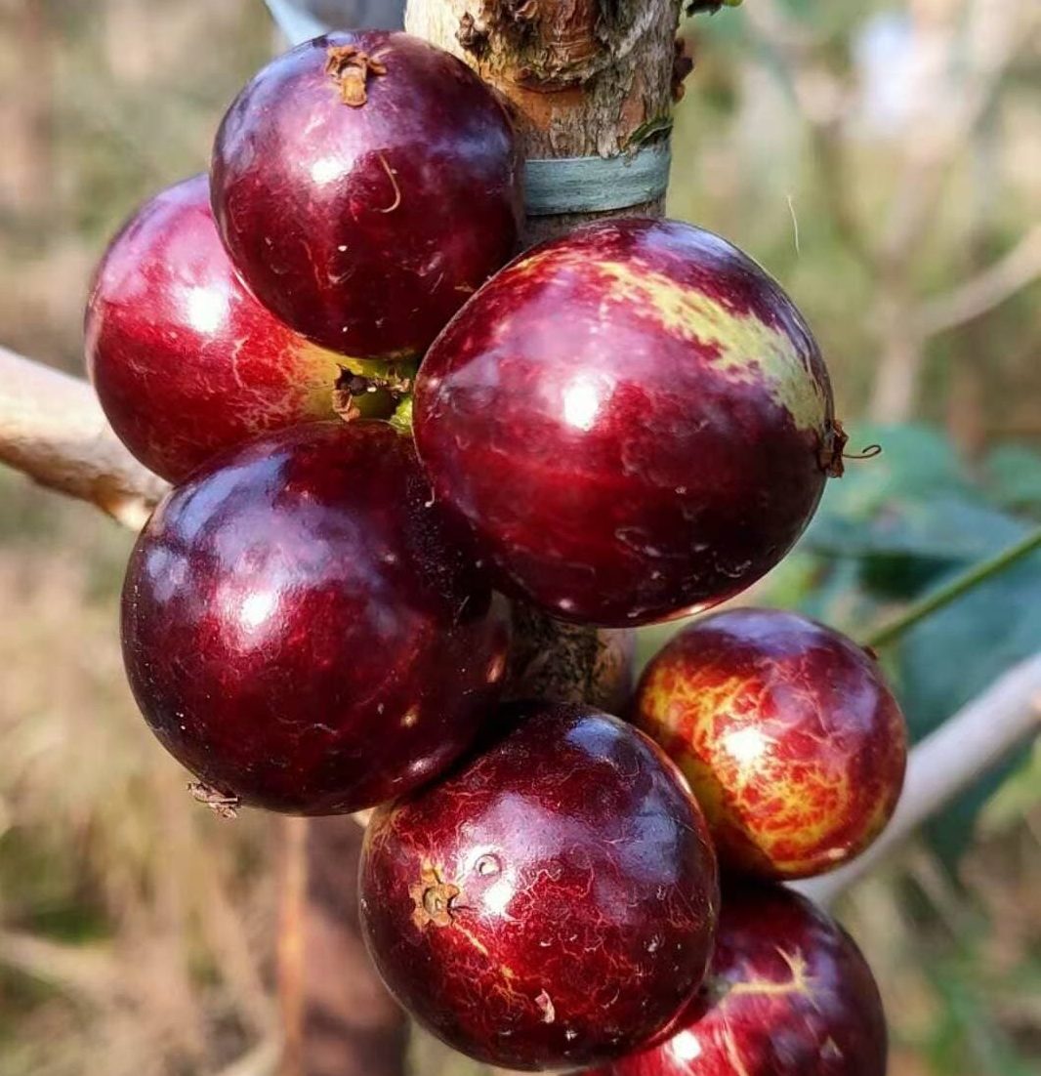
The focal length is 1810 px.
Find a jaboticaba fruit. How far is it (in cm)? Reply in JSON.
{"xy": [629, 423], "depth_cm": 11.6}
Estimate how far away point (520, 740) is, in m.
0.135
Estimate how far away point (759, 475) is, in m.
0.117
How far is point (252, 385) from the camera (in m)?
0.139
